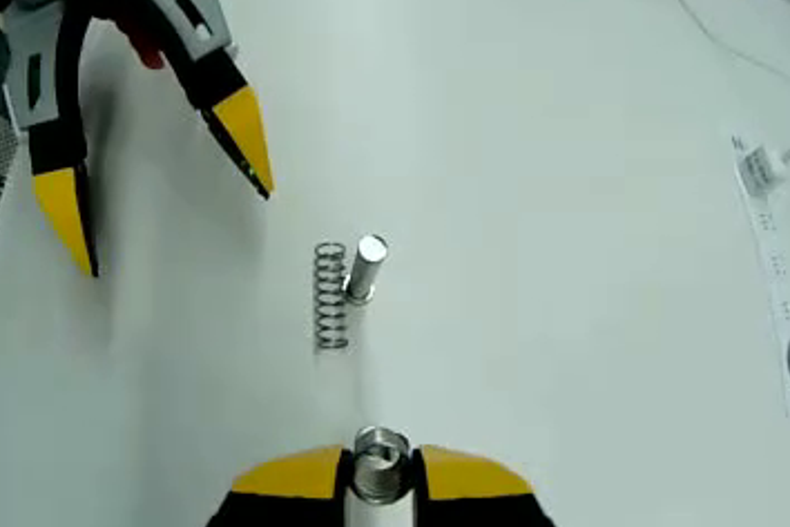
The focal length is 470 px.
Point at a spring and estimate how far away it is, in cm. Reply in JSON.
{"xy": [326, 284], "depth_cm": 23.8}
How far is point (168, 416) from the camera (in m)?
0.197
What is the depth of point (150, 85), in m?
0.272
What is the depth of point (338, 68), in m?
0.300
